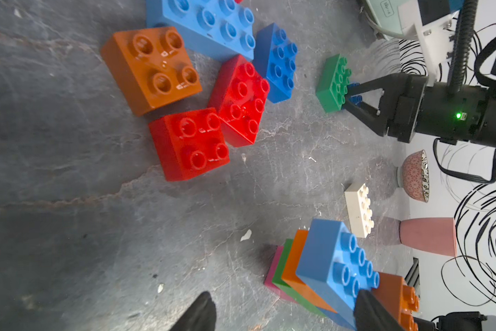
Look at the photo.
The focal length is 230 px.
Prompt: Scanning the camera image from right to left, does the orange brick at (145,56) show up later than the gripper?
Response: yes

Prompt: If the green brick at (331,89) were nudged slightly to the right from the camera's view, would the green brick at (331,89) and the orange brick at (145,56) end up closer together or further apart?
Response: further apart

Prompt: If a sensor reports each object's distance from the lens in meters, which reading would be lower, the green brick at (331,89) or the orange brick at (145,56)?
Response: the orange brick

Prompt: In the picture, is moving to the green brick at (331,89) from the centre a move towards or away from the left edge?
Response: away from

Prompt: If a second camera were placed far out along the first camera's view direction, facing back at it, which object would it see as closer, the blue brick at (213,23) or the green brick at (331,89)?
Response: the green brick

